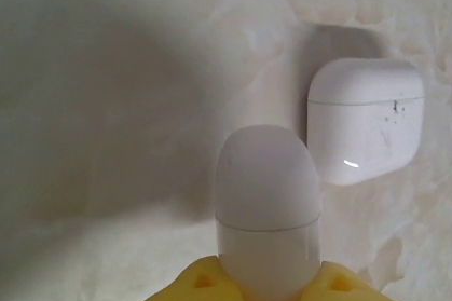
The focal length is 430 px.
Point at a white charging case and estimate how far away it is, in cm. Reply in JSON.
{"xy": [365, 100], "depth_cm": 14.0}
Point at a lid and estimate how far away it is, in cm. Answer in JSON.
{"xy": [347, 81], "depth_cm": 13.7}
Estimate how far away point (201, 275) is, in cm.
8.1
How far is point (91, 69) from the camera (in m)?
0.097
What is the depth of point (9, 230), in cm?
8.9
